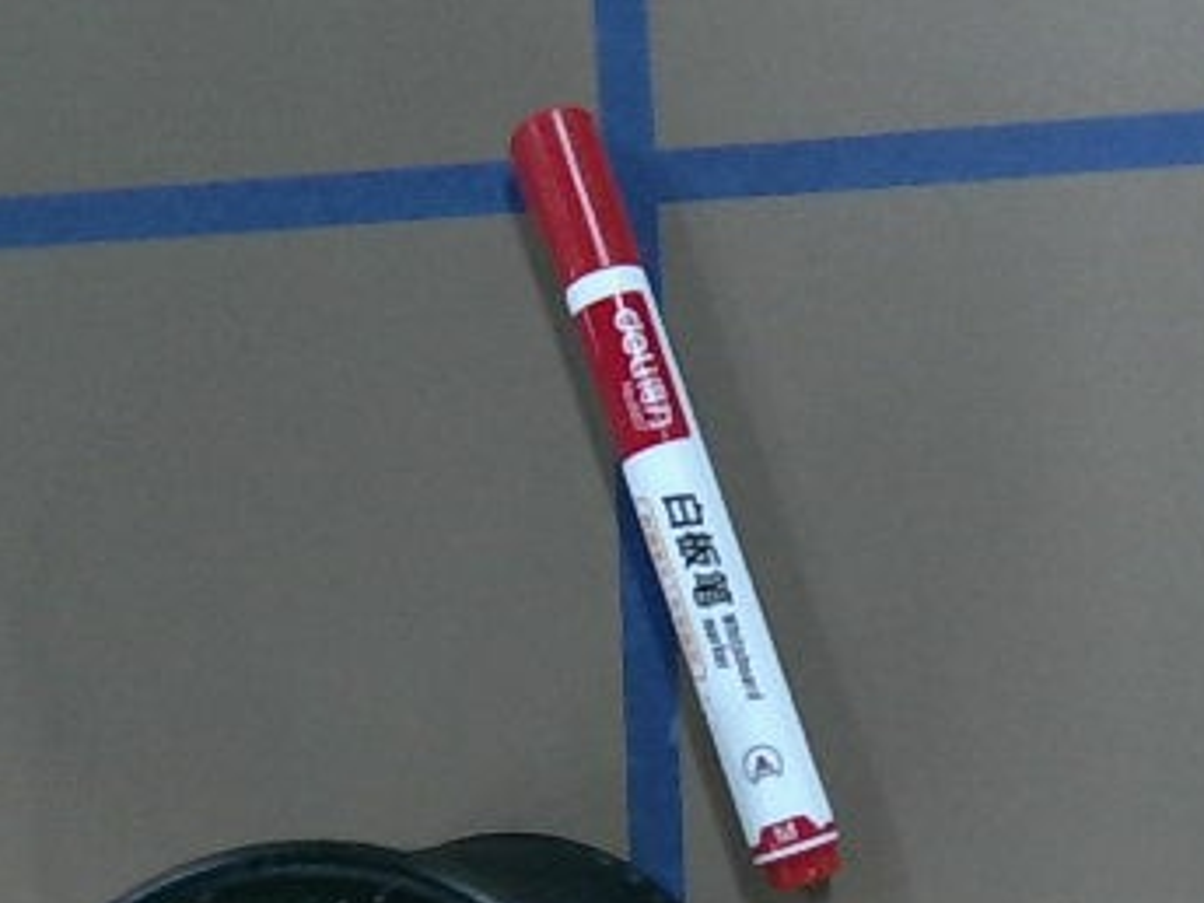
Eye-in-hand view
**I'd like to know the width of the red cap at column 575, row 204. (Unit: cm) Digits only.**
1.6

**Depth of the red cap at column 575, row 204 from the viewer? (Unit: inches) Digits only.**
10.9

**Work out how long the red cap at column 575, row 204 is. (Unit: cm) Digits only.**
3.0

